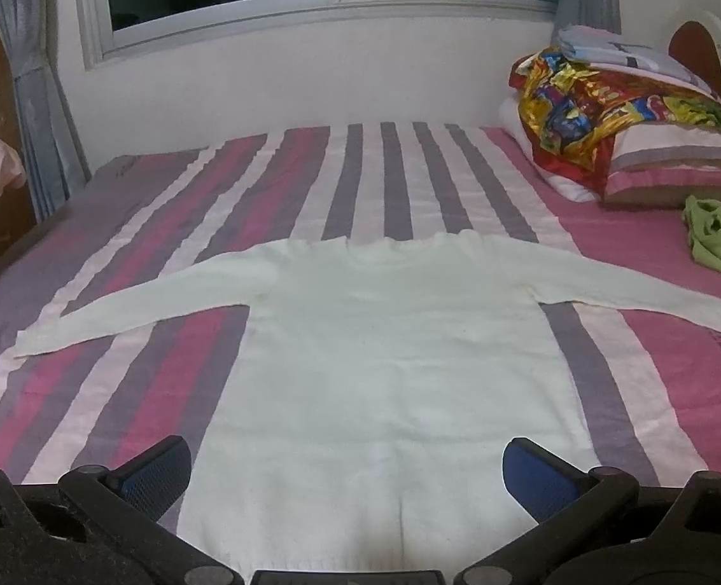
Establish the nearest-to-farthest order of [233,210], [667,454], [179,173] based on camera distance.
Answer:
1. [667,454]
2. [233,210]
3. [179,173]

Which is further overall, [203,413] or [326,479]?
[203,413]

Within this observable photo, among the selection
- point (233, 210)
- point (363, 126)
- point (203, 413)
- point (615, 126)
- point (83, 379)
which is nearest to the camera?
point (203, 413)

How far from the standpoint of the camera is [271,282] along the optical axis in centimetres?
68.0

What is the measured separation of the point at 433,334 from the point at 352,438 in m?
0.181

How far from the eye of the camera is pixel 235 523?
34.9 centimetres

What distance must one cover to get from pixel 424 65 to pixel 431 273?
1045mm

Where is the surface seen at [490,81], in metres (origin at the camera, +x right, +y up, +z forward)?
(0.431, 0.709, 1.438)

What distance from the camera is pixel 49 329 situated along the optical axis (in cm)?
63.1

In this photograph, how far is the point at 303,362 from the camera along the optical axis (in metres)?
0.525

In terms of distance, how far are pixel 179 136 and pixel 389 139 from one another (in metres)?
0.750

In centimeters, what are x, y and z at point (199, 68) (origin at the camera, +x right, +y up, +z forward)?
(-53.6, 76.8, 142.3)

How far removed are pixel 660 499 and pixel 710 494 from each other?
1.2 cm

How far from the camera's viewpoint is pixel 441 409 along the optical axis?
0.454 meters

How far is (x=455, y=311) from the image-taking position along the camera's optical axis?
0.594 m

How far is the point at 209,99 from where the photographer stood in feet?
4.859

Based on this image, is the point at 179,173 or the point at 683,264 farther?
the point at 179,173

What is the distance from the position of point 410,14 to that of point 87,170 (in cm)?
129.4

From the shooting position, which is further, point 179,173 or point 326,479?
point 179,173

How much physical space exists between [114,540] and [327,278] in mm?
622

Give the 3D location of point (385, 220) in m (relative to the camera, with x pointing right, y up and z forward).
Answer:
(0.045, 0.130, 0.850)

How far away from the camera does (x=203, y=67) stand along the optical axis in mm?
1423

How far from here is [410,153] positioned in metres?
1.211
